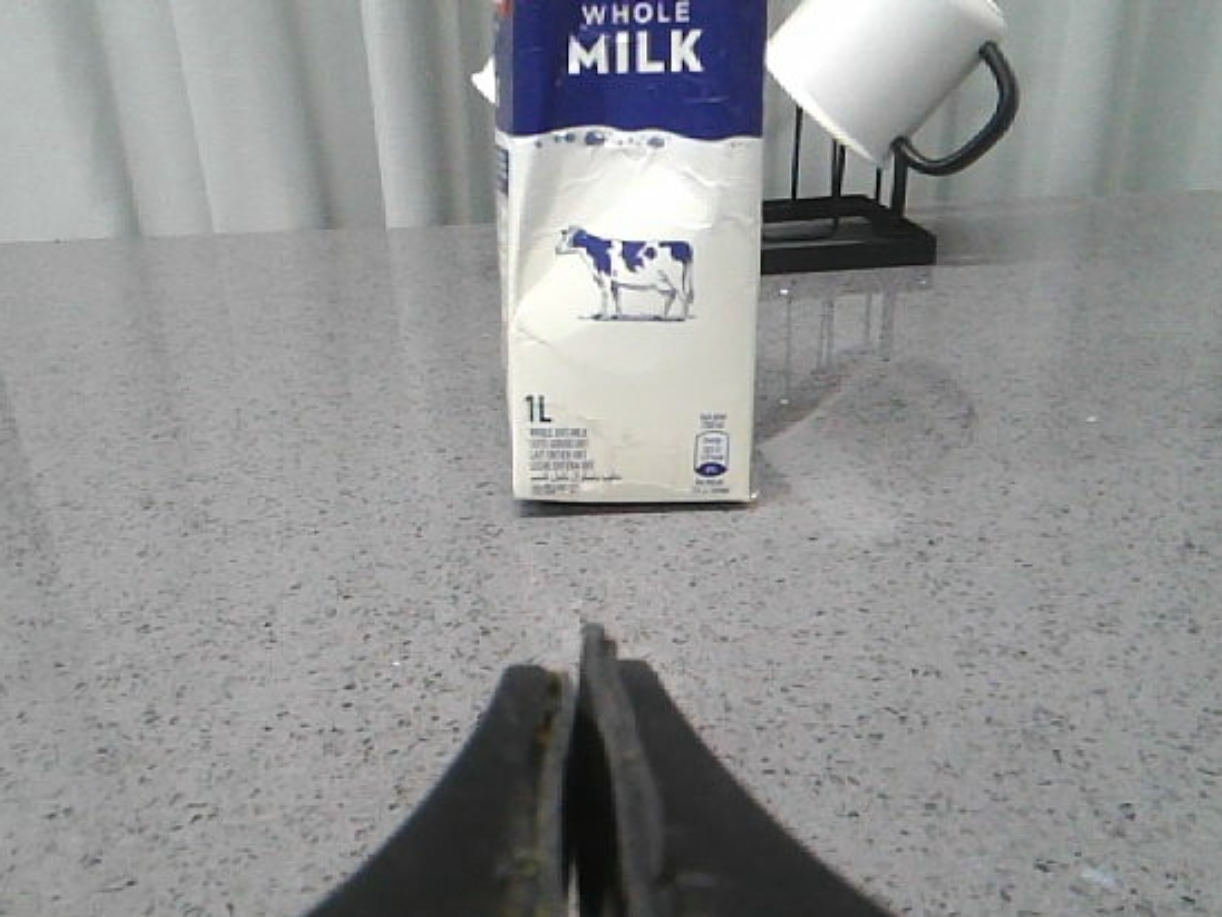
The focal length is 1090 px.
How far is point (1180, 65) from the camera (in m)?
0.75
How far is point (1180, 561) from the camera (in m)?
0.30
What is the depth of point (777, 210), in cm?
69.0
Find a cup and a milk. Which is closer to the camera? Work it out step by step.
Cup: pixel (868, 68), depth ≈ 52.2 cm
Milk: pixel (629, 101), depth ≈ 29.1 cm
Compare the depths: 29.1 < 52.2
Closer to the camera: milk
